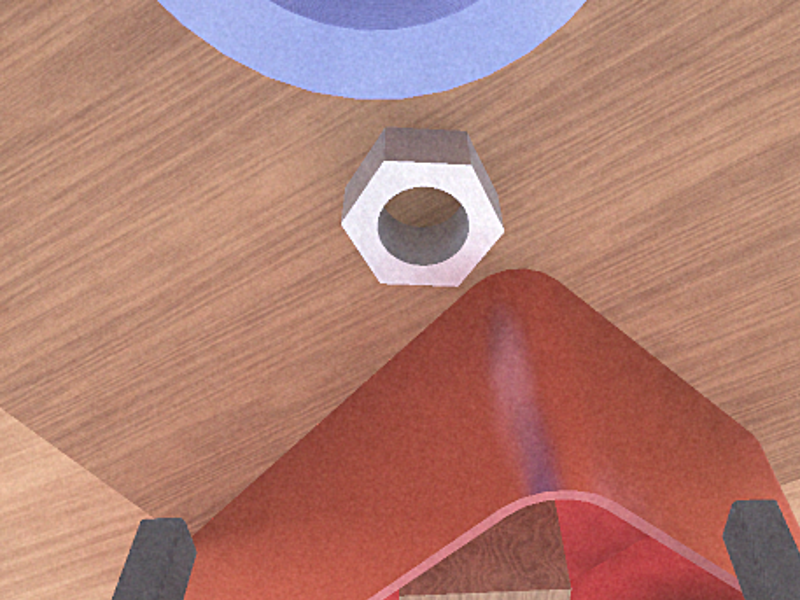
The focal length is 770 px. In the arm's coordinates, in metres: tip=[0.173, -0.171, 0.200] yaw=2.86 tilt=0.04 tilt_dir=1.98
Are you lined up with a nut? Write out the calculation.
Nut: at (431, 244)
Going straight down, the gripper lands at: (437, 203)
Error right in the image ≈ -0.003 m
Error up in the image ≈ -0.007 m
Image right, in the arm's axes = (cos(yaw), sin(yaw)) = (cos(2.86), sin(2.86)) = (-0.961, 0.278)
Image up, in the arm's axes = (-sin(yaw), cos(yaw)) = (-0.278, -0.961)
Move = error right * image right + error up * image up = -0.003 * (-0.961, 0.278) + (-0.007) * (-0.278, -0.961) = (0.005, 0.006) m
Goal = tip + move = (0.173, -0.171) + (0.005, 0.006) = (0.178, -0.165) m
Length of the move = sqrt(0.005^2 + 0.006^2) = 0.008 m
Lined up (within 0.02 m)? 0.008 < 0.02, so yes
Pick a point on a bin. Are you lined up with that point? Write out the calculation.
Bin: at (471, 459)
Going straight down, the gripper lands at: (437, 203)
Error right in the image ≈ 0.005 m
Error up in the image ≈ -0.036 m
Image right, in the arm's axes = (cos(yaw), sin(yaw)) = (cos(2.86), sin(2.86)) = (-0.961, 0.278)
Image up, in the arm's axes = (-sin(yaw), cos(yaw)) = (-0.278, -0.961)
Move = error right * image right + error up * image up = 0.005 * (-0.961, 0.278) + (-0.036) * (-0.278, -0.961) = (0.005, 0.036) m
Goal = tip + move = (0.173, -0.171) + (0.005, 0.036) = (0.178, -0.135) m
Length of the move = sqrt(0.005^2 + 0.036^2) = 0.036 m
Lined up (within 0.02 m)? 0.036 >= 0.02, so no
